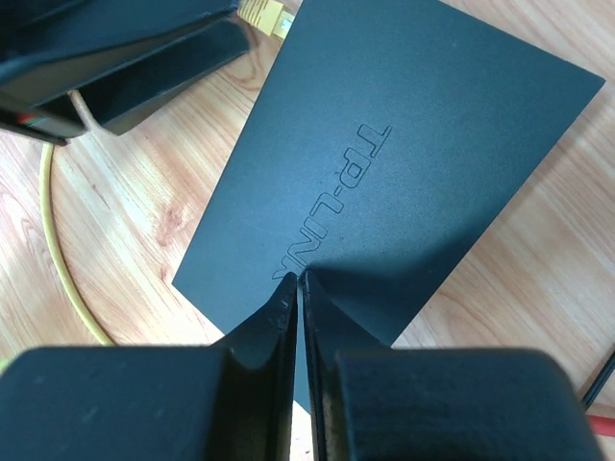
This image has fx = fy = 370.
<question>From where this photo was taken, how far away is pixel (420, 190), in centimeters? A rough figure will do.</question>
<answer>12 centimetres</answer>
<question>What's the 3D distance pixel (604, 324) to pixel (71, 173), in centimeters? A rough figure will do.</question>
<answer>29 centimetres</answer>
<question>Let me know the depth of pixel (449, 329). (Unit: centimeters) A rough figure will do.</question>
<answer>15 centimetres</answer>
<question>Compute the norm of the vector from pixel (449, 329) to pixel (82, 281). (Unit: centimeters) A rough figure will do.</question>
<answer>24 centimetres</answer>
